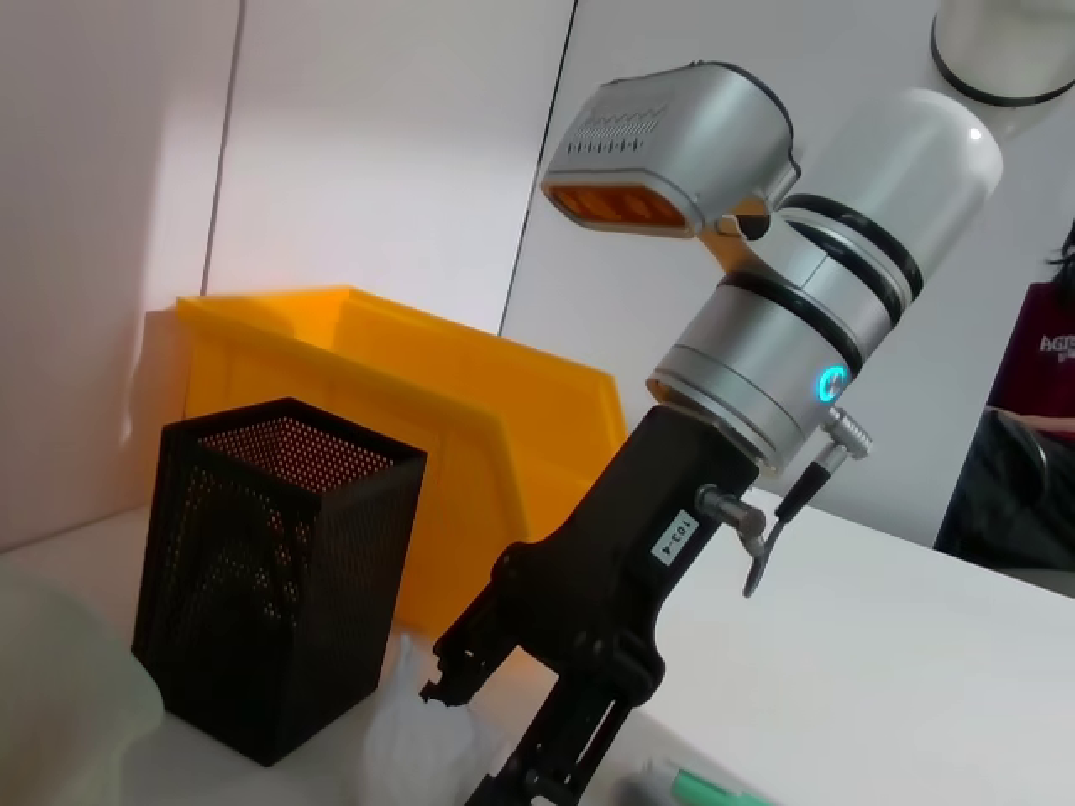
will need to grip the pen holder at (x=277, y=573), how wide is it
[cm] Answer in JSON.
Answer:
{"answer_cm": 9.8}
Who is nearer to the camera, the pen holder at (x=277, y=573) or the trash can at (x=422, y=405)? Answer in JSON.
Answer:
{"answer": "pen holder"}
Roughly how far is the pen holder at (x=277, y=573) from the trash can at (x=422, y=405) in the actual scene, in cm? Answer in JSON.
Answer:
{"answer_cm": 11.9}
